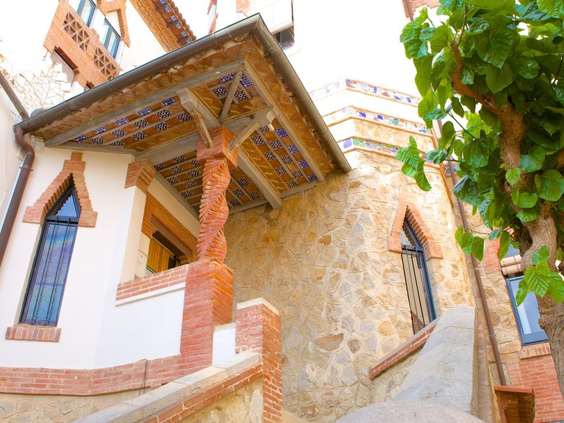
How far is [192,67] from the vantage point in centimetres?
704

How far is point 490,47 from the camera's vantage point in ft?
11.0

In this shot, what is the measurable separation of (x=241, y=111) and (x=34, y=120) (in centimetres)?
286

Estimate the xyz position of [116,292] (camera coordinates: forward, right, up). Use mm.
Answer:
(7525, -2135, -1047)

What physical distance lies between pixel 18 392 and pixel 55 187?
2839 mm

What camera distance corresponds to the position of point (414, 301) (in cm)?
933

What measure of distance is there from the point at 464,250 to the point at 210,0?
50.5 ft

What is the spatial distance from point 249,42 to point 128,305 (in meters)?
3.56

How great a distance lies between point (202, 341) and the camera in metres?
6.40

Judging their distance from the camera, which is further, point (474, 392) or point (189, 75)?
point (189, 75)

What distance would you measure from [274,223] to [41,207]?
389 cm

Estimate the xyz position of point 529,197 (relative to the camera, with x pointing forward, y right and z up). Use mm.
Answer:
(3571, 1535, 84)

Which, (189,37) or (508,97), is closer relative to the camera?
(508,97)

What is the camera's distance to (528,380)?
970 centimetres

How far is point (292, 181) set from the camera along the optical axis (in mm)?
10108

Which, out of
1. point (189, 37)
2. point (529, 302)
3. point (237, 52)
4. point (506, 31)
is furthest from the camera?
point (189, 37)

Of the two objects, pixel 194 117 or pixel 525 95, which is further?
pixel 194 117

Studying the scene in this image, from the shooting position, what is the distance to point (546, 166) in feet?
12.2

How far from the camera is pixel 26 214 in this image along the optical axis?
7886 millimetres

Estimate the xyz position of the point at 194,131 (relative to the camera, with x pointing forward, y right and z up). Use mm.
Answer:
(8248, -1232, 1129)

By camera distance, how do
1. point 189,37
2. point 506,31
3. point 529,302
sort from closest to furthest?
point 506,31 → point 529,302 → point 189,37

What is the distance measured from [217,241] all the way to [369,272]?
292 centimetres

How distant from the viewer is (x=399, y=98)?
11362 mm
